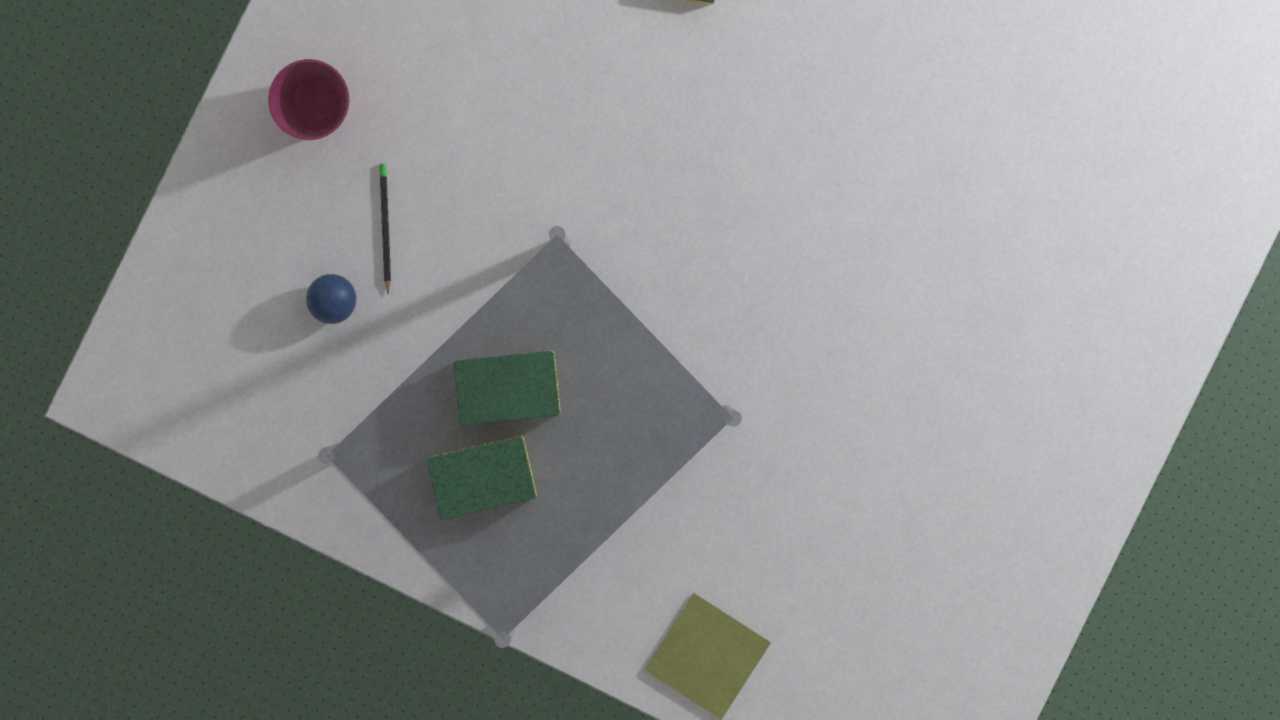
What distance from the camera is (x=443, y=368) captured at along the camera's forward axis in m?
3.553

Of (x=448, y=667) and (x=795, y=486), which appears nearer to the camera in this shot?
(x=795, y=486)

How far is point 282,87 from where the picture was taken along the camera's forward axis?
378.6 cm

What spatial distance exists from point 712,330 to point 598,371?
319 millimetres

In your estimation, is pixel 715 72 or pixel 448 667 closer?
pixel 715 72

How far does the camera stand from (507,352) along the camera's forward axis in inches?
139.86

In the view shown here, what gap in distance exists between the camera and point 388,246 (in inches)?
151.02

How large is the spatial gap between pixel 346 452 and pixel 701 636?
0.519 m

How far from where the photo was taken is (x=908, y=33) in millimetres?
3841

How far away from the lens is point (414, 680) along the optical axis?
468.7cm

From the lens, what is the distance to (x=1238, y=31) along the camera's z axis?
12.602 ft

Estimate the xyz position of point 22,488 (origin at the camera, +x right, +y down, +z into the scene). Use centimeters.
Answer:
(-85.3, 17.7, 468.6)

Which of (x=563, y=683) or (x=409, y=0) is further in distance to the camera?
(x=563, y=683)

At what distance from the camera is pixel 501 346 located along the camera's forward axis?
355.2cm

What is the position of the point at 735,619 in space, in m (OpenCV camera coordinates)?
(0.108, 0.294, 3.841)

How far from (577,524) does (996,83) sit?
2.407 feet

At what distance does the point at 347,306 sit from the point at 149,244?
0.243 metres
